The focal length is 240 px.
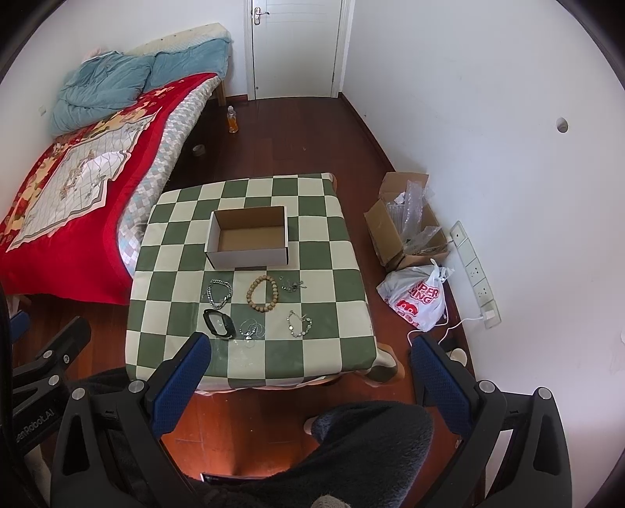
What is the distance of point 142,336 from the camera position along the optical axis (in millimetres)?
427

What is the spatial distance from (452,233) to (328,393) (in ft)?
2.642

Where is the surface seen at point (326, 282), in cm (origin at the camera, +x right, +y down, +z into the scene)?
(3.4, 3.6, 52.7)

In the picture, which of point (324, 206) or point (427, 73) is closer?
point (324, 206)

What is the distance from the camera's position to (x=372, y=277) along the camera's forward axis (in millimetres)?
1047

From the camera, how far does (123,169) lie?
2.142ft

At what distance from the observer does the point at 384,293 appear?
3.110 feet

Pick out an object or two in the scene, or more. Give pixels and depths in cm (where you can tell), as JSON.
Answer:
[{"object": "wooden bead bracelet", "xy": [264, 294]}, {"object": "plastic bag", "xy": [416, 299], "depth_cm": 81.2}, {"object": "cardboard carton", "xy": [406, 231], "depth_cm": 104.3}, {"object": "green checked cloth", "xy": [332, 250], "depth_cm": 57.2}, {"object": "silver chain bracelet", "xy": [217, 294]}, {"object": "black band", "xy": [218, 323]}]

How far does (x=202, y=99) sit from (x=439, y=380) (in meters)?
1.644

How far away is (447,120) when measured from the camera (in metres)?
0.759

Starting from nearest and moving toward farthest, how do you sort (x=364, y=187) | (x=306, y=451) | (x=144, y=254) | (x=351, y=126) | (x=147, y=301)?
(x=147, y=301) < (x=144, y=254) < (x=306, y=451) < (x=364, y=187) < (x=351, y=126)

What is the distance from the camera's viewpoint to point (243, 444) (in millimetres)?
663

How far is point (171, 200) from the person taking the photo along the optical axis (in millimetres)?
630

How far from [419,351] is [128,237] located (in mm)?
738

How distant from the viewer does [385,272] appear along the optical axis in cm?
106.0

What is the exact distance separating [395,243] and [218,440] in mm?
1020

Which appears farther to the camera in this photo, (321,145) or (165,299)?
(321,145)

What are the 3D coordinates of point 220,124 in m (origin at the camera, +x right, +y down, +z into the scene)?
(-0.755, -1.185, 1.672)
